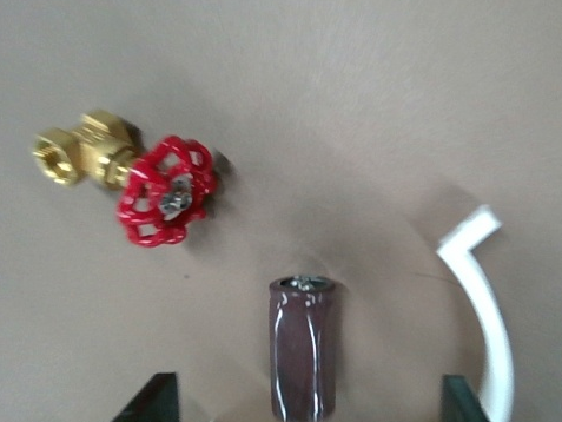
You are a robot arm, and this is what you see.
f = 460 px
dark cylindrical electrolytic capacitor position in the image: (302, 348)
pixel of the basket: not in the image
